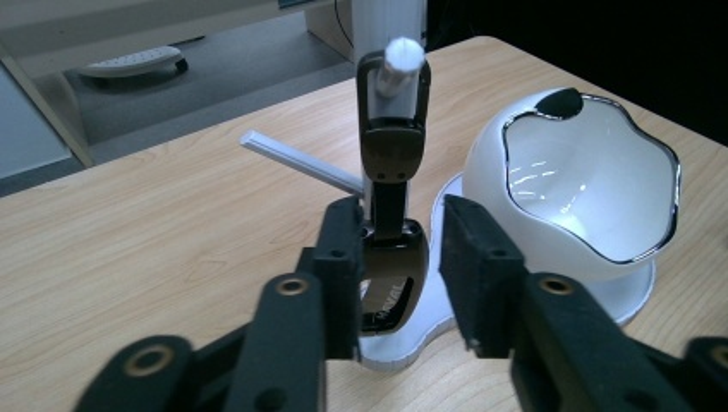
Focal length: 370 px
the surface at (x=205, y=102) or the surface at (x=145, y=275) nearer camera = The surface at (x=145, y=275)
measured depth of the surface at (x=57, y=102) = 118.6 cm
the surface at (x=668, y=78) camera range = 81.0 cm
the surface at (x=500, y=258) depth (from camera) = 7.5 cm
camera range to the surface at (x=618, y=313) = 24.7 cm
